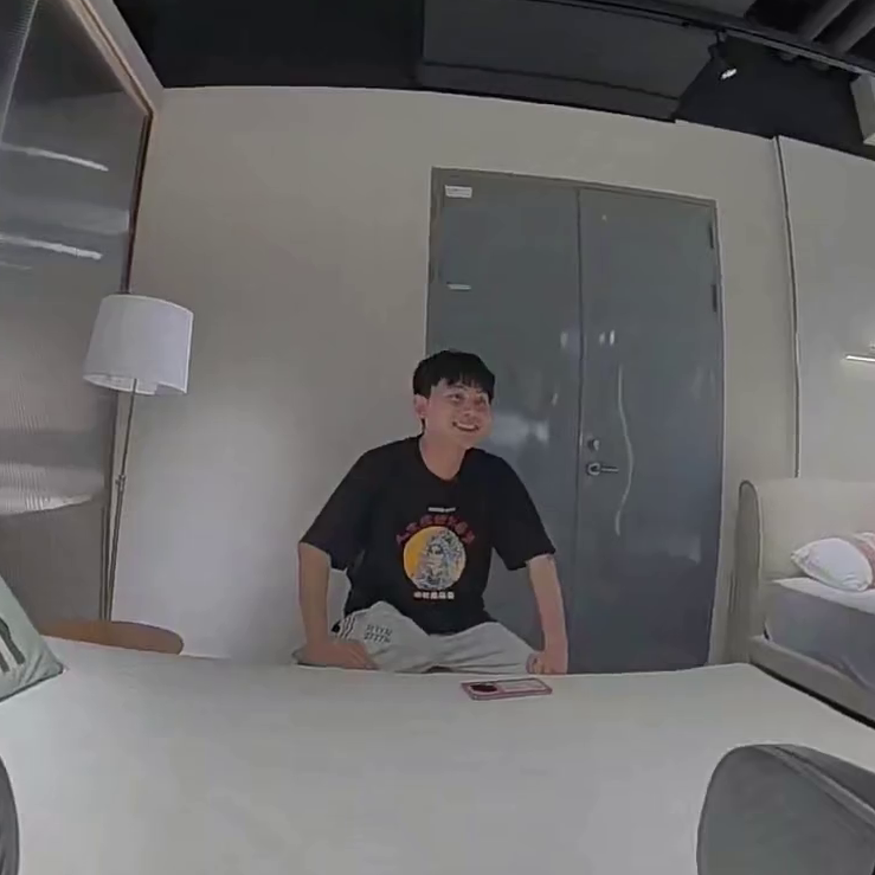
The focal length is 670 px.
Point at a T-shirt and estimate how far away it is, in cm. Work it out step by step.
Position in the image: (417, 539)
Opposite edges: (359, 609), (499, 458)
Size in pixels = sqrt((499 - 359)^2 + (609 - 458)^2) = 206 px
Physical size ≈ 52.9 cm
Depth = focal length * physical size / size in pixels = 670 * 52.9 / 206 = 172.1 cm
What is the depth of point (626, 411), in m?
2.931
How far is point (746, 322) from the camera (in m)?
2.958
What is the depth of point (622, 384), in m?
2.937
